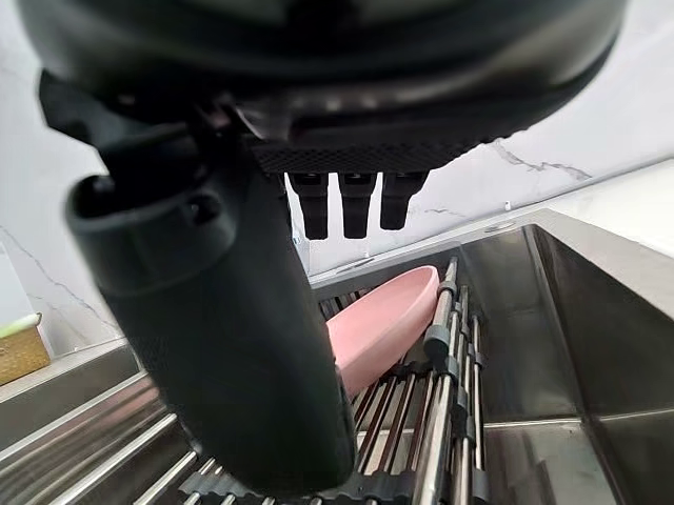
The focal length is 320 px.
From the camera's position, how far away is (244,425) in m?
0.062

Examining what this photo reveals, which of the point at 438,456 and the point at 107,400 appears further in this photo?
the point at 107,400

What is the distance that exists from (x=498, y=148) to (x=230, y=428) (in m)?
0.448

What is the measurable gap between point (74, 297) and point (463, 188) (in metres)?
0.955

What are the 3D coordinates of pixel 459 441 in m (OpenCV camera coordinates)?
(0.057, 0.087, 0.149)

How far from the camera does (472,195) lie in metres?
0.434

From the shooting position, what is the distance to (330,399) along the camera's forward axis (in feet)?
0.234

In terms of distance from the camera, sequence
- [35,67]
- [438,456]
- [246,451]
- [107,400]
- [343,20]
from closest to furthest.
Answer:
[343,20] < [246,451] < [438,456] < [107,400] < [35,67]

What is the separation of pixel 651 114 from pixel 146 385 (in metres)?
0.581

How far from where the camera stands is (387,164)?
0.266 feet

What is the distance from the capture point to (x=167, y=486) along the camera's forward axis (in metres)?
0.209

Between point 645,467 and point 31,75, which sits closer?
point 645,467

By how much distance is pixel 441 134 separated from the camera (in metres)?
0.061

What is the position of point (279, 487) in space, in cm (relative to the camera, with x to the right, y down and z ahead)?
(-1.3, 5.2, 7.2)

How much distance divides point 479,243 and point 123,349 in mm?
654

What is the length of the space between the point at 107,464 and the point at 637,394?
333mm

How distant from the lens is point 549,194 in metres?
0.395

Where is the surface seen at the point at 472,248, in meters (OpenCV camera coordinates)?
(0.128, -0.007, 0.305)

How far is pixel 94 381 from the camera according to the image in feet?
1.840

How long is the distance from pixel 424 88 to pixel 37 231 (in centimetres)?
110.5

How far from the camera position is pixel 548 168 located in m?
0.390

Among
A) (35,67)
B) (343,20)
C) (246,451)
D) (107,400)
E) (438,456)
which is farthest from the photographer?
(35,67)

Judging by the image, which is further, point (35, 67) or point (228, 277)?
point (35, 67)
